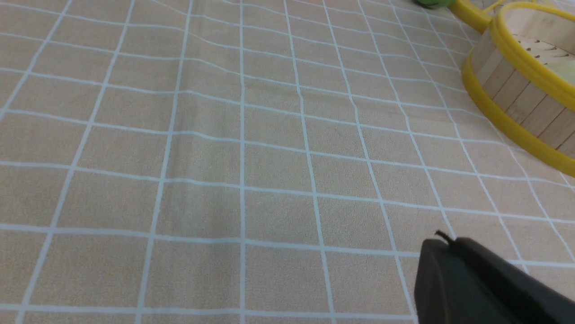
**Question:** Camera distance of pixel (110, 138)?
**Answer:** Estimated at 9.8 inches.

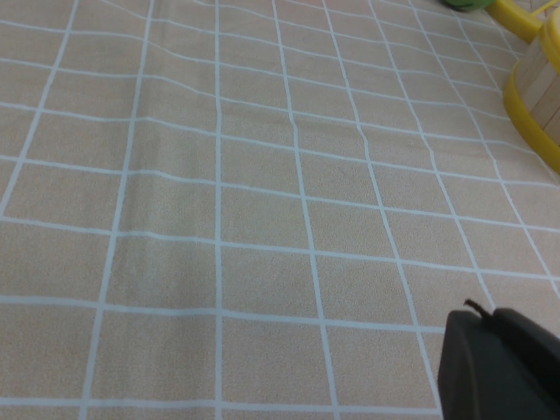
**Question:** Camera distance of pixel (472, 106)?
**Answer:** Estimated at 16.8 inches.

